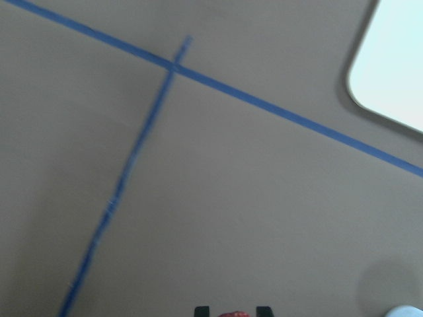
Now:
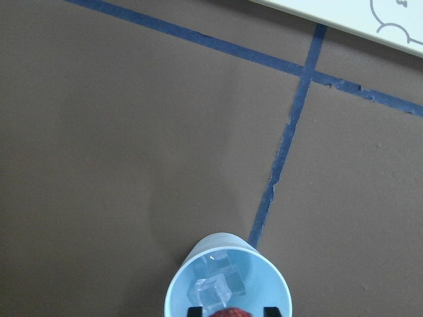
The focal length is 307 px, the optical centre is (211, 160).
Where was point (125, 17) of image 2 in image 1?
[359, 148]
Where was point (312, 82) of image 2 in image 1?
out of view
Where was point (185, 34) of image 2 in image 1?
[399, 163]
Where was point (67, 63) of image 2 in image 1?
[314, 179]
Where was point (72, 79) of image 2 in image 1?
[317, 191]
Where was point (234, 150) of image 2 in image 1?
out of view
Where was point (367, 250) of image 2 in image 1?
out of view
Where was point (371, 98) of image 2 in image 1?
out of view
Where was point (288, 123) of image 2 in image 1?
out of view
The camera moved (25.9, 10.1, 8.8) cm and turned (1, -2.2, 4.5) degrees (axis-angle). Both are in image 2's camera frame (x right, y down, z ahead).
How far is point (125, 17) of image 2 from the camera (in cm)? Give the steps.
Same point in image 1: (359, 148)
Lens distortion: small
Corrected for the turn = (359, 148) rotated by (-1, 2.2, -4.5) degrees = (372, 141)
Parallax in x = 372 - 125 = 247 px
Pixels from centre = 372 - 211 = 161 px
Depth = (focal length * move right - pixels from centre * move ahead) / parallax = (307 * 25.9 - 161 * 8.8) / 247 = (7951.3 - 1416.8) / 247 = 6534.5 / 247 = 26.5 cm
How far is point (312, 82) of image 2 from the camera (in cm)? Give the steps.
Same point in image 1: out of view, so can't triangulate
Estimated depth ~ 26.8 cm
